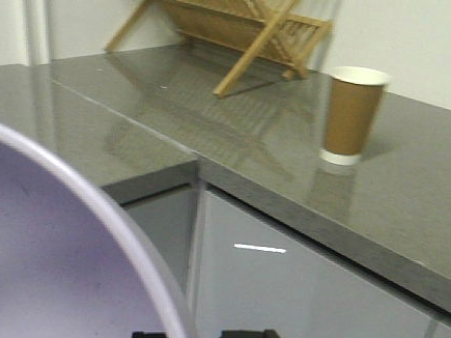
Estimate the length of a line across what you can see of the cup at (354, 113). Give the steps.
True size ≈ 15.5 cm
Opposite edges: (349, 165), (360, 68)
Size in the image = sqrt((360 - 349)^2 + (165 - 68)^2) = 98 px
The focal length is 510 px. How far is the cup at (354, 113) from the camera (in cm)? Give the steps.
Depth = focal length * true size / size in the image = 510 * 15.5 / 98 = 80.7 cm
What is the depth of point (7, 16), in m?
1.154
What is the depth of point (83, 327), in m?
0.151
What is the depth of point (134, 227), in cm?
9.9
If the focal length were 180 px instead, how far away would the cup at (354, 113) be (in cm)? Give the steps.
Depth = focal length * true size / size in the image = 180 * 15.5 / 98 = 28.5 cm
